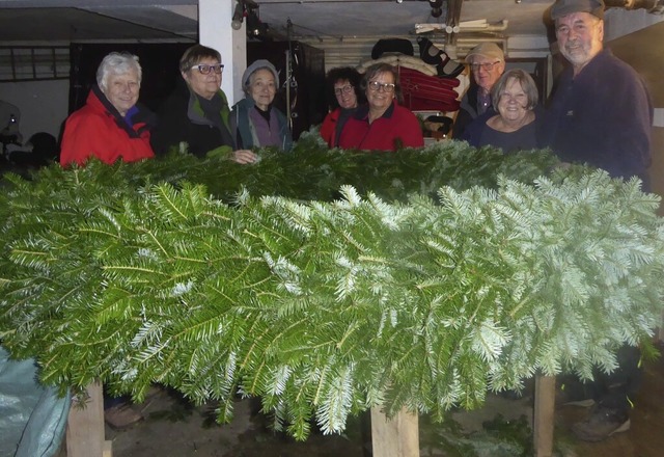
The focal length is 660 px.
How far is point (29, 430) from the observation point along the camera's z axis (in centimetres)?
173

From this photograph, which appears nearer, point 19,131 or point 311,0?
point 311,0

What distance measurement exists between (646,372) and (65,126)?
3147mm

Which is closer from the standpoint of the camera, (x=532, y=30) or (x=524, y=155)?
(x=524, y=155)

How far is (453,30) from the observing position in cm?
653

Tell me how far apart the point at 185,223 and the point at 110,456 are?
98cm

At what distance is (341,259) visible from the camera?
44.6 inches

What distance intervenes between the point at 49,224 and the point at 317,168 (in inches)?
57.9

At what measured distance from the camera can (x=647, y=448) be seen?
2766mm

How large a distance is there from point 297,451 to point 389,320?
6.27 feet

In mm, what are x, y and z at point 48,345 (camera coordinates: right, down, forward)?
(-578, 238, 1335)

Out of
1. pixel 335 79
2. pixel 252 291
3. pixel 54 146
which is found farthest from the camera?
pixel 54 146

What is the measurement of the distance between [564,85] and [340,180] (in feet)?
3.37

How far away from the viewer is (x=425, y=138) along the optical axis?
689 cm

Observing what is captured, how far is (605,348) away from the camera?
1420 mm

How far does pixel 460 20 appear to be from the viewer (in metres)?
7.01

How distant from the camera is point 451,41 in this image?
23.9 feet

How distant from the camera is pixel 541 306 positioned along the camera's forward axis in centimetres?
124

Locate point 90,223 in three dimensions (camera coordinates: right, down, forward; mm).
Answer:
(-457, -9, 1242)

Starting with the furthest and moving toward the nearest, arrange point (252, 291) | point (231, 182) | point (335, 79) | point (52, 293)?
point (335, 79) > point (231, 182) > point (52, 293) > point (252, 291)

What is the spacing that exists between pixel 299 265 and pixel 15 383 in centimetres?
112

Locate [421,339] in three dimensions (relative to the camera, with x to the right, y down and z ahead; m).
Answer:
(0.16, 0.20, 1.16)

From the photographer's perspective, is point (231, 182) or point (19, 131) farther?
point (19, 131)
